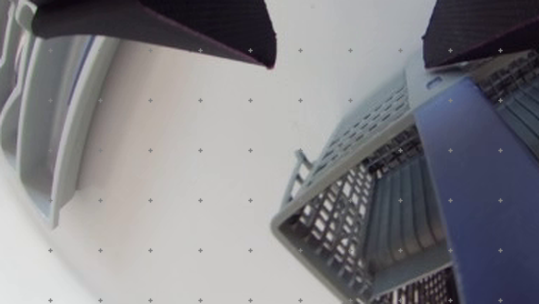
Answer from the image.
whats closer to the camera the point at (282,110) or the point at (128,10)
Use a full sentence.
Looking at the point at (282,110) and the point at (128,10), what sits nearer the lens is the point at (128,10).
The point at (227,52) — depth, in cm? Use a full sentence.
Relative to the camera, the point at (227,52) sits at a depth of 8.7 cm.
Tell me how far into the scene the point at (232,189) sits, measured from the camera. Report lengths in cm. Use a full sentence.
Measured from the camera, the point at (232,189) is 27.3 cm away.
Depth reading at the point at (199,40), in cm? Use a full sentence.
Seen from the camera, the point at (199,40) lies at a depth of 7.4 cm.
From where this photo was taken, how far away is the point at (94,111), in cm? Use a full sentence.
Along the camera's viewing axis, the point at (94,111) is 30.5 cm out.
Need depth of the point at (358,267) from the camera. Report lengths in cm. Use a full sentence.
Seen from the camera, the point at (358,267) lies at a depth of 13.4 cm.
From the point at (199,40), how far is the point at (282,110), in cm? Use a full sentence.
A straight line from the point at (199,40) to the point at (282,110) would be 15.4 cm long.
